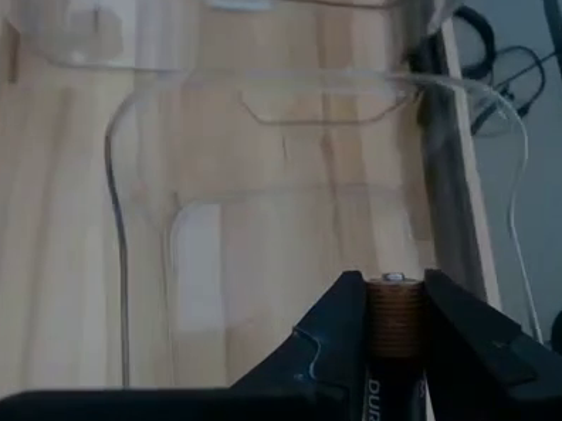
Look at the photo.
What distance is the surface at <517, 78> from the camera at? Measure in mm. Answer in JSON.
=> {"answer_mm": 1389}
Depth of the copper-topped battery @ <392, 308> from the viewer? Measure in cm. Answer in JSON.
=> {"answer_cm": 9.0}
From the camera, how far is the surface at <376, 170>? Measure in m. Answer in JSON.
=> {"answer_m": 0.292}
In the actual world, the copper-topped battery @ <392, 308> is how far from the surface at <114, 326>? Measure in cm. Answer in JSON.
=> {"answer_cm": 19.2}
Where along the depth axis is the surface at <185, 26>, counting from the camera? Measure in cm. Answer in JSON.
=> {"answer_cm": 30.1}
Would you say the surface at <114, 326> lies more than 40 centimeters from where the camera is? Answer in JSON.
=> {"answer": false}
